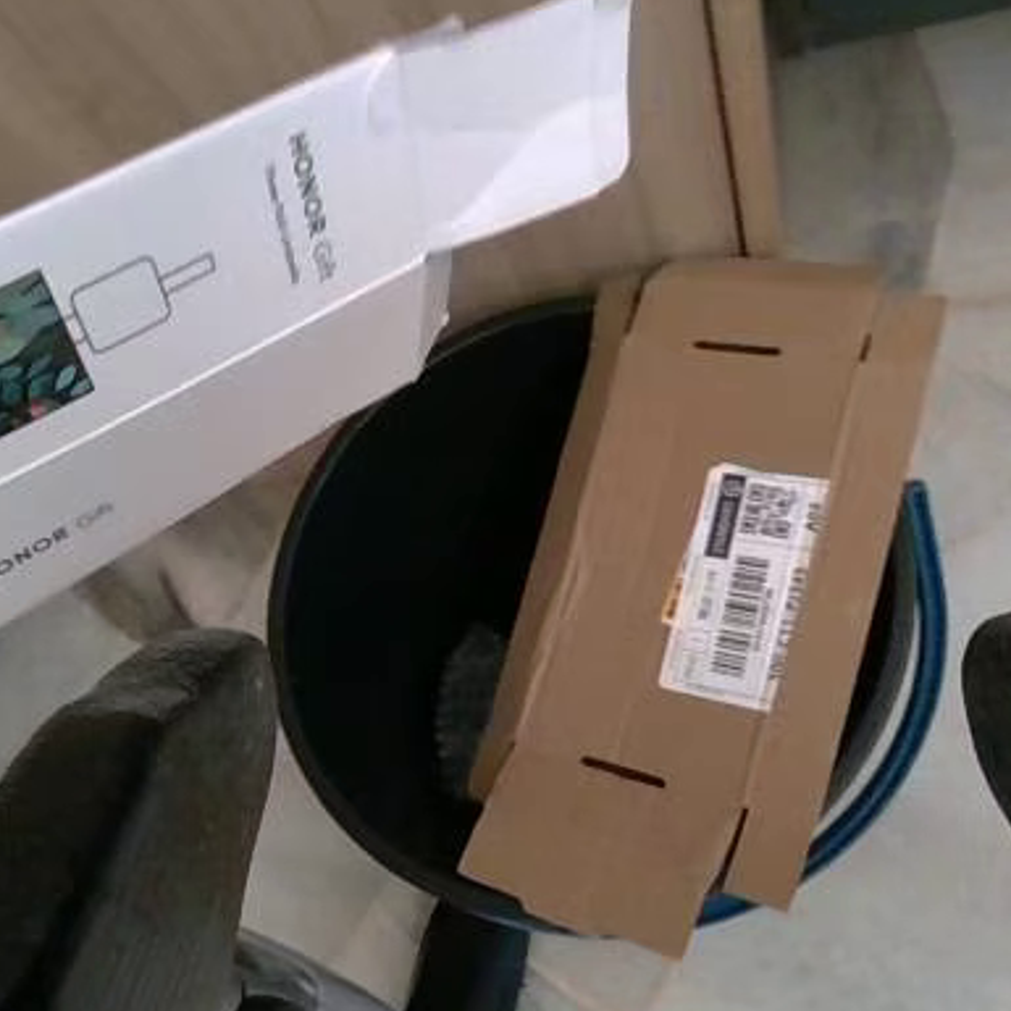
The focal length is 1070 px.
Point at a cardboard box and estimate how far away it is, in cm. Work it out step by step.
Location: (707, 602)
Edges: (610, 936), (783, 265)
Size in the image = √((783 − 610)² + (936 − 265)²) = 693 px
Real size ≈ 27.1 cm
Depth = focal length × real size ÷ size in the image = 1070 × 27.1 ÷ 693 = 41.8 cm
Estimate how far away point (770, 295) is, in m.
0.430
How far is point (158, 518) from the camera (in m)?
0.255
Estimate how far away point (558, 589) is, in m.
0.440
